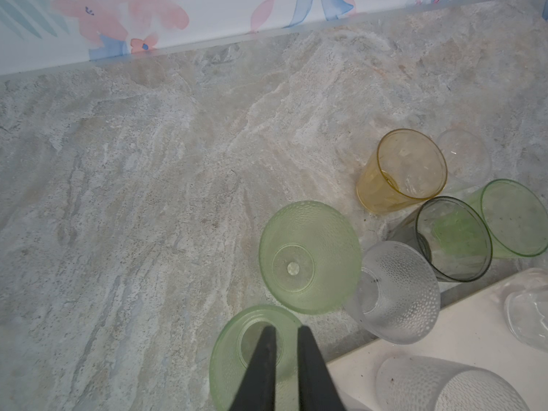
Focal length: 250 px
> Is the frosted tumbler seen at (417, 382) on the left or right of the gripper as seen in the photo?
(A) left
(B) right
B
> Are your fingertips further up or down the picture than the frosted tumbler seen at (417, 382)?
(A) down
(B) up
B
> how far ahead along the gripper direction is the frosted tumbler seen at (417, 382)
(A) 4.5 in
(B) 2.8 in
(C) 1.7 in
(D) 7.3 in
C
